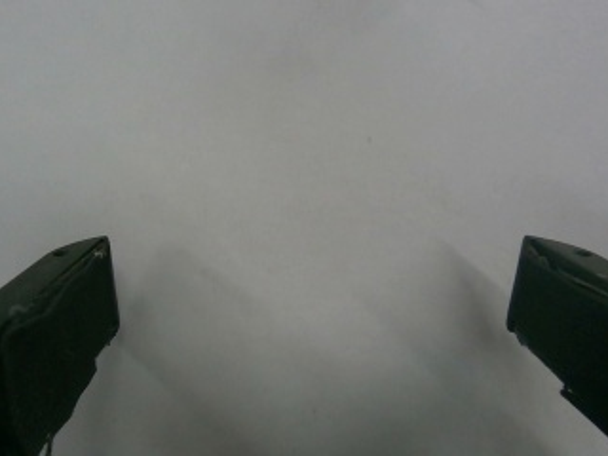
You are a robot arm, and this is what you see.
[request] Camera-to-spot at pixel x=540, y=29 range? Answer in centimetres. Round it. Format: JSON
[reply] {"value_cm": 14}
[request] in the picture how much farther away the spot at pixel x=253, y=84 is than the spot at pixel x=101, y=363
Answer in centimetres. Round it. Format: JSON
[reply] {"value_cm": 2}
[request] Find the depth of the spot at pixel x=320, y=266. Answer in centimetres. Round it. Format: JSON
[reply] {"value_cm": 11}
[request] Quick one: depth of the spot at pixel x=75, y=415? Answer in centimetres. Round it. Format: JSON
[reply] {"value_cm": 10}
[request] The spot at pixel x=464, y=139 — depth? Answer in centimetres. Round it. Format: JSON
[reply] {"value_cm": 12}
